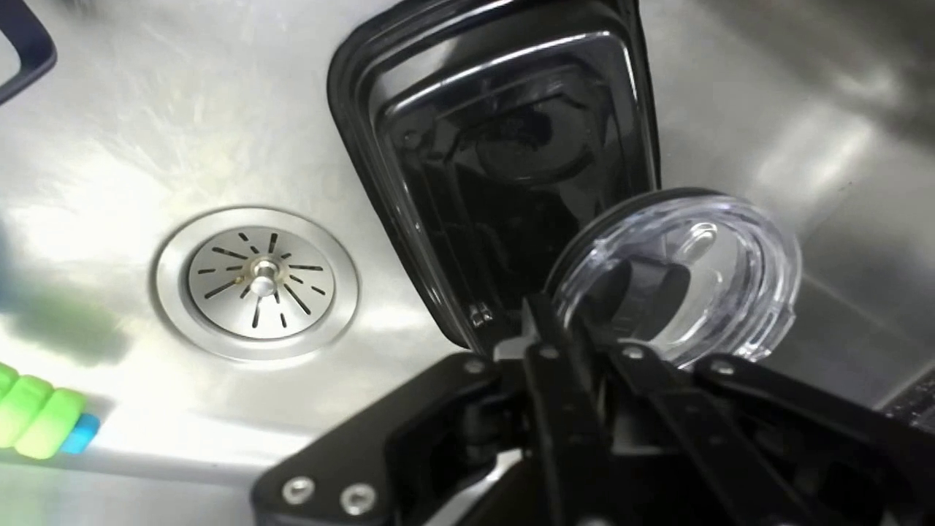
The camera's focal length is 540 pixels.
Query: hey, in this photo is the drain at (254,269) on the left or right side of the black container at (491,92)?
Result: left
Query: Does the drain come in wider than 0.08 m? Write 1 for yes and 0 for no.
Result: 1
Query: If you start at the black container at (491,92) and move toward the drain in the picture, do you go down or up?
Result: down
